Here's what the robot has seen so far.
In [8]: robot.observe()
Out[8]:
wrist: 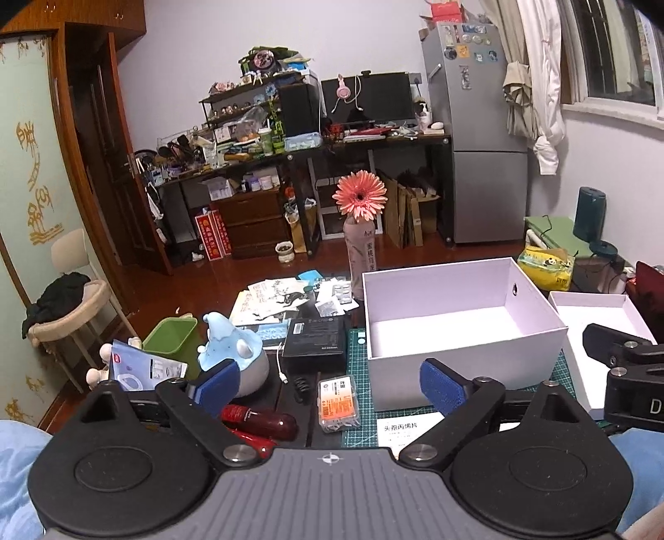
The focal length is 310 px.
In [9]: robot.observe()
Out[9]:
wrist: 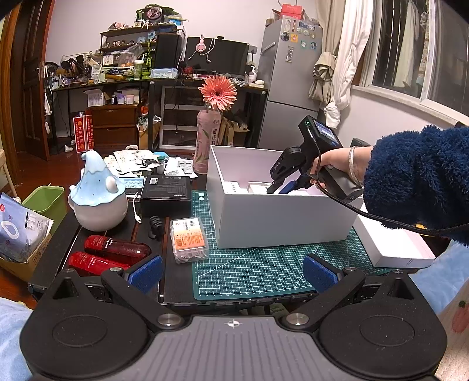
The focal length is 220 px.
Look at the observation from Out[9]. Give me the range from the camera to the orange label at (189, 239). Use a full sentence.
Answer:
The picture puts the orange label at (189, 239) at a depth of 33 cm.
